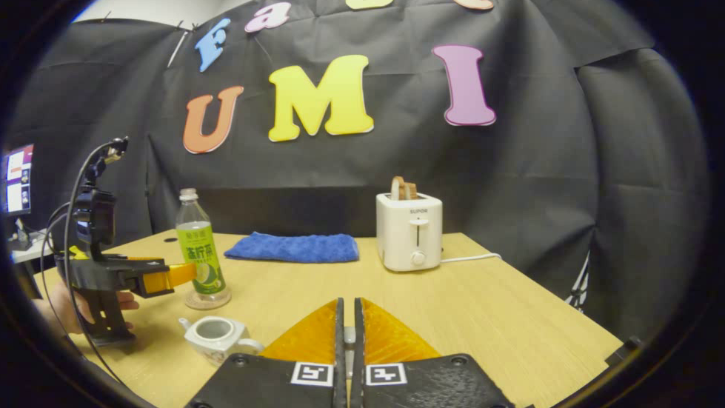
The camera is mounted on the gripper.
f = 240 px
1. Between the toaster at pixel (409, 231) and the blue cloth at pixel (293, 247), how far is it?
Straight line: 31.1 centimeters.
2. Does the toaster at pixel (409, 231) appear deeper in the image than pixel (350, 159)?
No.
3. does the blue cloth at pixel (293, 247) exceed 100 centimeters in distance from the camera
No.
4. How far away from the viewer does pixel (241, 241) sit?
It's 61.2 centimeters away.
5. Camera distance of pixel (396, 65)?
About 60.7 centimeters.
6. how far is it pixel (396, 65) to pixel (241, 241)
My estimate is 76.6 centimeters.
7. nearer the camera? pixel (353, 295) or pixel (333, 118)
Pixel (353, 295) is nearer the lens.
